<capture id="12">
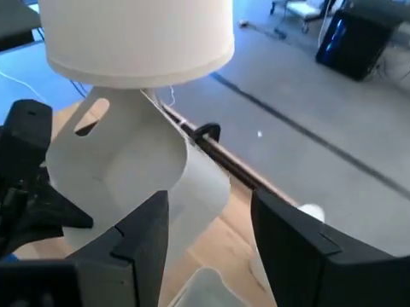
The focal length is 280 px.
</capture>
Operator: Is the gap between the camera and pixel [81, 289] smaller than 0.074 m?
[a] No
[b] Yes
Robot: [b] Yes
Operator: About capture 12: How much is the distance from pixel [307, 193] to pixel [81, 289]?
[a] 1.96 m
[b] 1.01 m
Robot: [a] 1.96 m
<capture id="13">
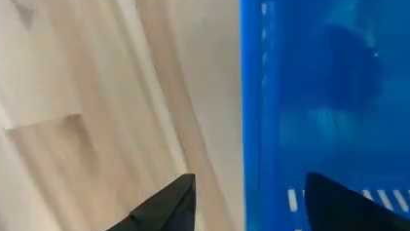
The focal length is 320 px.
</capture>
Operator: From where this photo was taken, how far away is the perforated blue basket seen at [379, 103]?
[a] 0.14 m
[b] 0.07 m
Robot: [a] 0.14 m
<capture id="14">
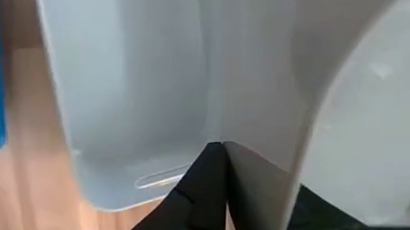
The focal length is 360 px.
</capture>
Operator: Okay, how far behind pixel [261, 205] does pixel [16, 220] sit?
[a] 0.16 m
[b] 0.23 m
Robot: [b] 0.23 m
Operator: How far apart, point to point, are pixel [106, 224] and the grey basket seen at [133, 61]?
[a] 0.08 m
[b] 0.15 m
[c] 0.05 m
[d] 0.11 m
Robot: [b] 0.15 m
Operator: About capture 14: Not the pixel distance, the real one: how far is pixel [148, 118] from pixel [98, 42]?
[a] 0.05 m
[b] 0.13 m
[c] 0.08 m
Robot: [c] 0.08 m
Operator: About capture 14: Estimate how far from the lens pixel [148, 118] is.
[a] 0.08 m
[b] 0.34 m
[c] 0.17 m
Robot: [b] 0.34 m
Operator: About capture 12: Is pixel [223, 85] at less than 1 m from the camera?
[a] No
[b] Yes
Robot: [a] No
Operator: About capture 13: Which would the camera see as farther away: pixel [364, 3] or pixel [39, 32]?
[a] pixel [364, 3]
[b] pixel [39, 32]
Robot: [b] pixel [39, 32]
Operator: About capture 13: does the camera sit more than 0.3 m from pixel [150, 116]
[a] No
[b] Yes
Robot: [a] No
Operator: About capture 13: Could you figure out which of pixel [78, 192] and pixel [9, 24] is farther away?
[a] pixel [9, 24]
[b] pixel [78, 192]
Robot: [b] pixel [78, 192]
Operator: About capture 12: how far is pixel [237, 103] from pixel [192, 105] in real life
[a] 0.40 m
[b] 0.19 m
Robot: [a] 0.40 m
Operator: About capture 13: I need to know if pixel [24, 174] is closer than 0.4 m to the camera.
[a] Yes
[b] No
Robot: [a] Yes
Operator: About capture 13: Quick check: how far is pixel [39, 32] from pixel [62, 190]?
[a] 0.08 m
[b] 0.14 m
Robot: [a] 0.08 m
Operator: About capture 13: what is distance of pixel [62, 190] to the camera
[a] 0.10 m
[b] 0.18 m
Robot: [b] 0.18 m
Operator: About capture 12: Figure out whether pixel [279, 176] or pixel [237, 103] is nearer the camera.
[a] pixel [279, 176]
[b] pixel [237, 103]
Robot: [a] pixel [279, 176]
